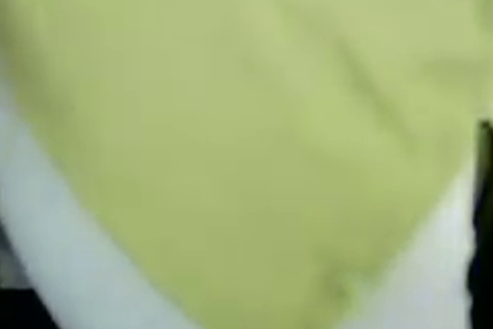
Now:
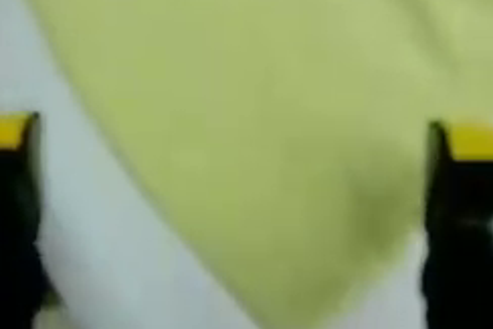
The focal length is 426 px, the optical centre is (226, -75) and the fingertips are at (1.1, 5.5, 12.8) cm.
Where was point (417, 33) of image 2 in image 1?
[371, 115]
